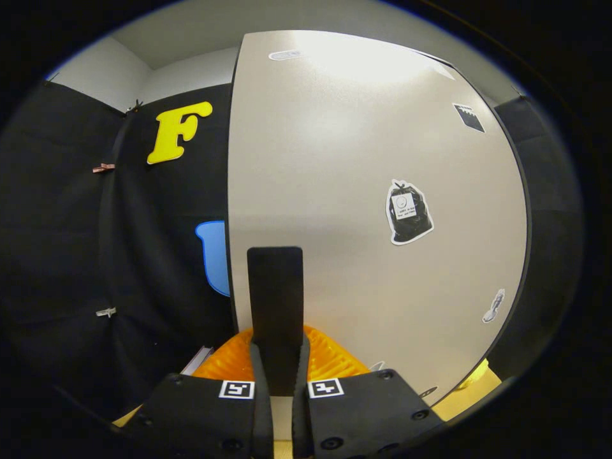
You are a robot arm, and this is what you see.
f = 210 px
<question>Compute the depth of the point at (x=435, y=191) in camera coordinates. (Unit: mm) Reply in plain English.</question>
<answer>The estimated depth of the point at (x=435, y=191) from the camera is 137 millimetres.</answer>
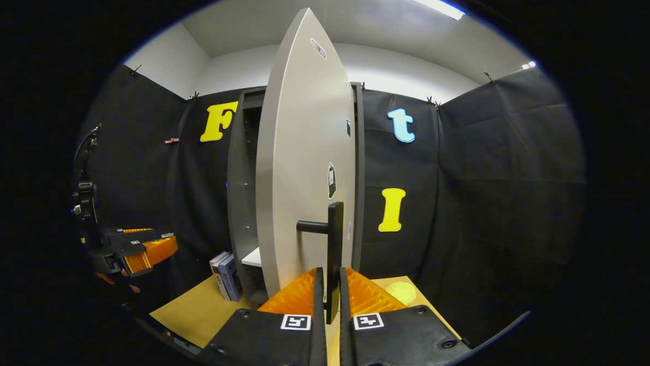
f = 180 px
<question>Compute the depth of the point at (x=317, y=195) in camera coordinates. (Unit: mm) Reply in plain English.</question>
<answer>The estimated depth of the point at (x=317, y=195) from the camera is 182 millimetres.</answer>
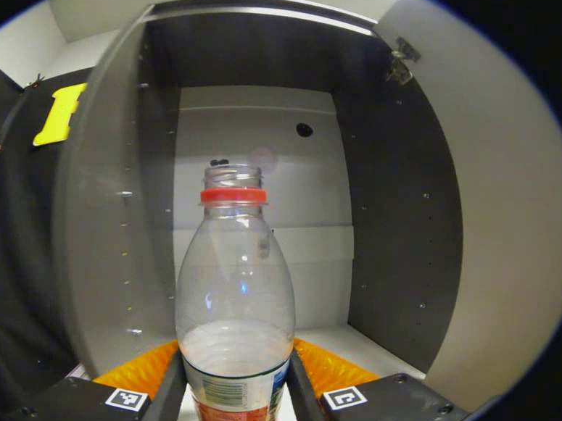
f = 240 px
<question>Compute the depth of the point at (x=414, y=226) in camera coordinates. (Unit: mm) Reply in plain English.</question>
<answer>The estimated depth of the point at (x=414, y=226) from the camera is 299 millimetres.</answer>
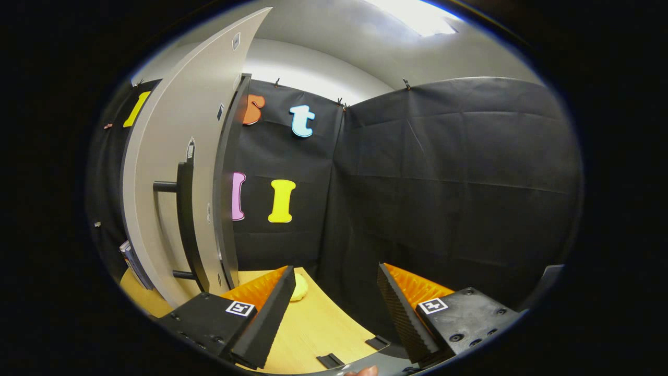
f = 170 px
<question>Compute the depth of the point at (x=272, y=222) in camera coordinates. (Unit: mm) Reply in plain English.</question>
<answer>The estimated depth of the point at (x=272, y=222) from the camera is 892 millimetres.</answer>
